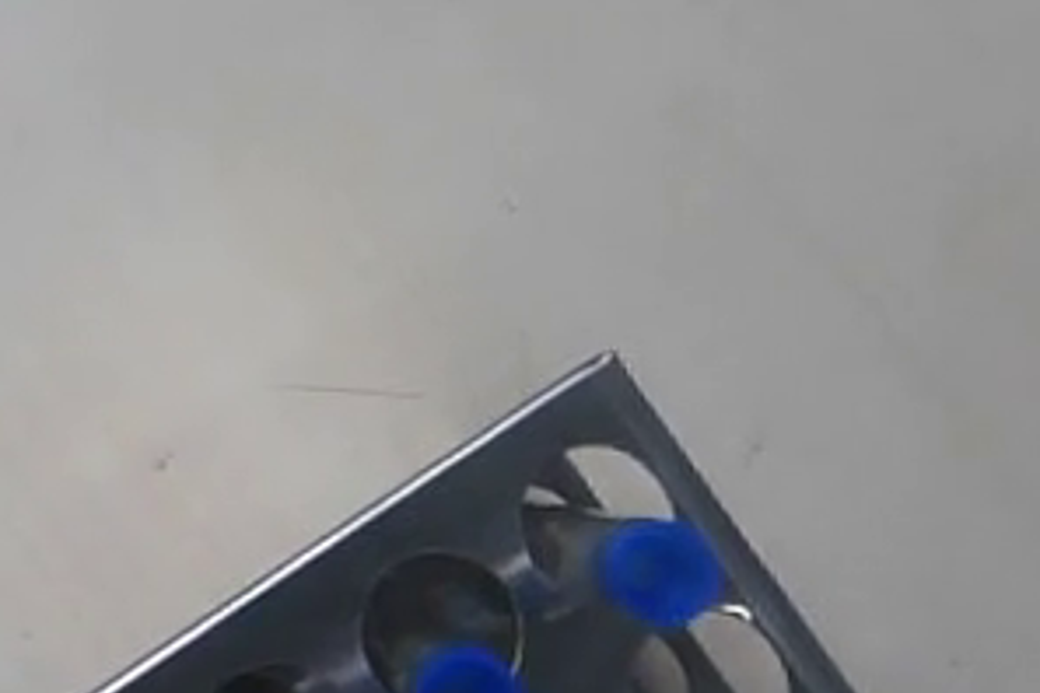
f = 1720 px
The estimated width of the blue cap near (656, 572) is 1.1cm.
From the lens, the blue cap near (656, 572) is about 18.8cm away.
